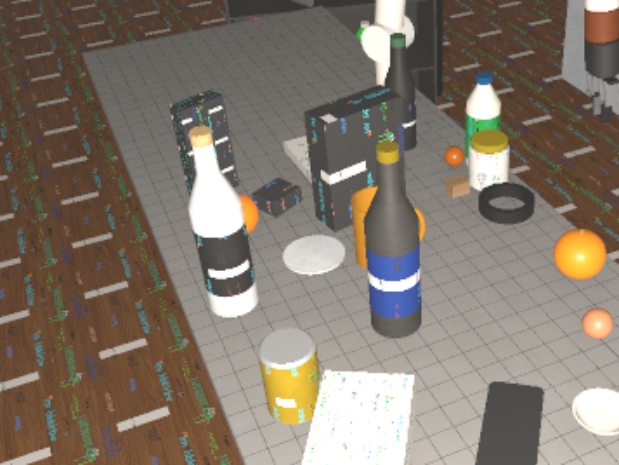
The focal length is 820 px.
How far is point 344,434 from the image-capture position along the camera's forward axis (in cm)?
96.8

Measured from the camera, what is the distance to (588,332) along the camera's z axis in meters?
1.133

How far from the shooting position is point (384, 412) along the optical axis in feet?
3.245

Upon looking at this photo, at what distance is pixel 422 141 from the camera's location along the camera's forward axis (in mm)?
1664

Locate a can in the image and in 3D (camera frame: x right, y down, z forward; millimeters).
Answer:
(290, 375), at (-22, 178, 1028)

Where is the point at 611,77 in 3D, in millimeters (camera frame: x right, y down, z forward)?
(527, -272, 1386)

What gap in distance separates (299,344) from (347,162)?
42.3 cm

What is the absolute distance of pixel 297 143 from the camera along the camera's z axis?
1.661 metres

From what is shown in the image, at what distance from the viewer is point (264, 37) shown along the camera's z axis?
2188mm

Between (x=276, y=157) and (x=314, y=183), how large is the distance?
0.858 ft

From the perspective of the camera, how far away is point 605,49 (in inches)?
53.49

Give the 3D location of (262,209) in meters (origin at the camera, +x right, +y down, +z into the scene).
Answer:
(-0.082, -0.043, 1.504)

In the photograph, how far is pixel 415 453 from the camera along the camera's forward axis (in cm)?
102.1

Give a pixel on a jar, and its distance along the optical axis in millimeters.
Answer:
(488,158), 1440 millimeters

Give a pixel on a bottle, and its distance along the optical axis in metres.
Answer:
(403,85), 1.558 metres
